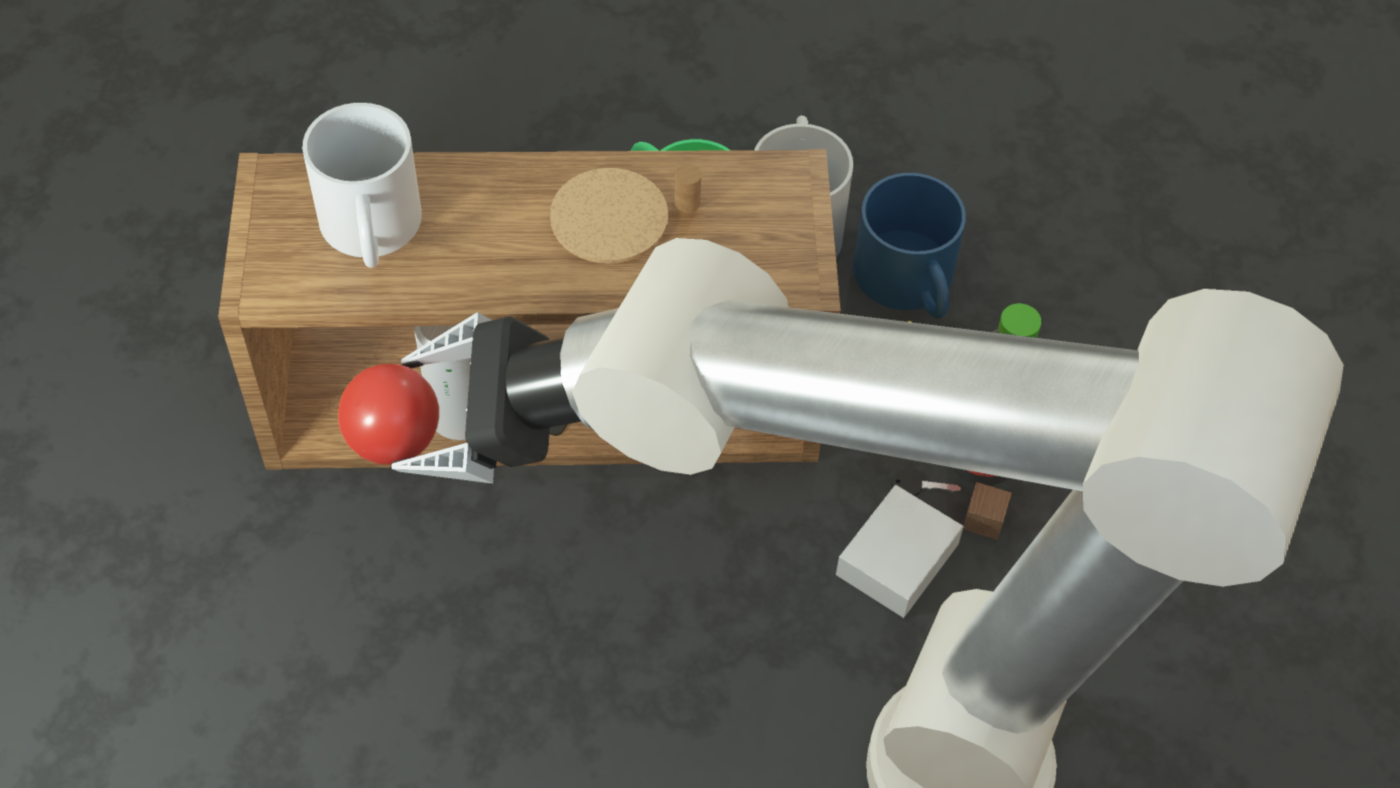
The camera sees the block at pixel column 987, row 511 at a depth of 1.5 metres.
The camera's distance to the key at pixel column 916, row 483 comes out to 1.6 metres.
In the comparison between the cylinder at pixel column 687, row 188 and the mug at pixel column 909, row 227, the closer to the camera is the cylinder.
The spot at pixel column 948, row 263 has a depth from the camera of 1.6 metres.
